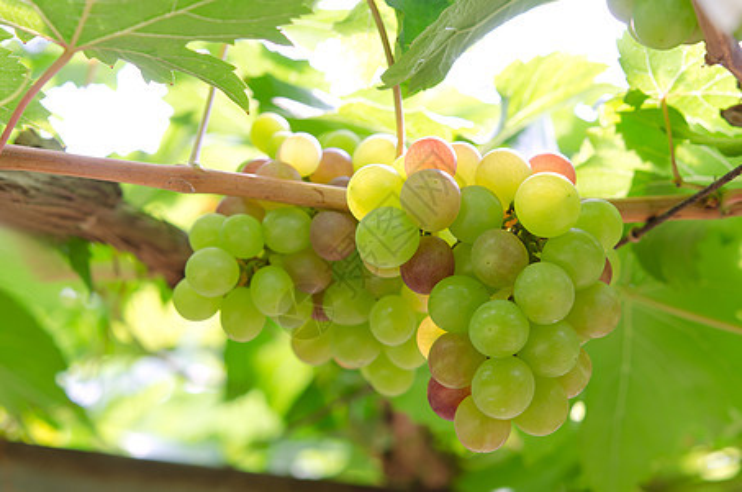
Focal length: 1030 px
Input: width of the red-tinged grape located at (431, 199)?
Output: ~0.019 m
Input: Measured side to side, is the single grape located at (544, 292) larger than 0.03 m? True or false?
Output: false
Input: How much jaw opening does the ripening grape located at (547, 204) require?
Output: ~0.020 m
